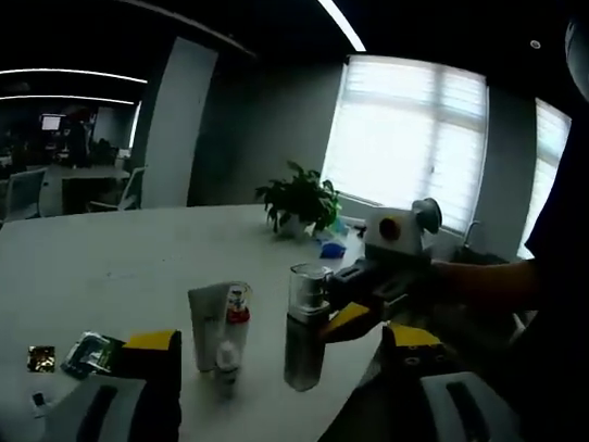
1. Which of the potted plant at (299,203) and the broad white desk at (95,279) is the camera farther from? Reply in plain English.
Comparing the potted plant at (299,203) with the broad white desk at (95,279), the object at greater depth is the potted plant.
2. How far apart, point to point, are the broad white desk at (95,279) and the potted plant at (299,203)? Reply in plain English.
distance from the broad white desk at (95,279) to the potted plant at (299,203) is roughly 86.8 centimeters
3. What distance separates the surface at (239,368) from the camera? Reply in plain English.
The surface at (239,368) lies at roughly 33.1 centimeters from the camera.
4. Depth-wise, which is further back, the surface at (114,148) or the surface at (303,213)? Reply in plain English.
Of the two, the surface at (114,148) and the surface at (303,213), the farther is the surface at (114,148).
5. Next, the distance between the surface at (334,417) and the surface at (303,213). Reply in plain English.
As the crow flies, the surface at (334,417) to the surface at (303,213) is 87.0 centimeters.
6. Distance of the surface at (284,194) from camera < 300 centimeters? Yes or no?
Yes
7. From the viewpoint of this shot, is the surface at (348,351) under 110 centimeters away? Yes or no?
Yes
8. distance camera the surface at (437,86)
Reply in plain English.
The scene depth at the surface at (437,86) is 181.1 centimeters.
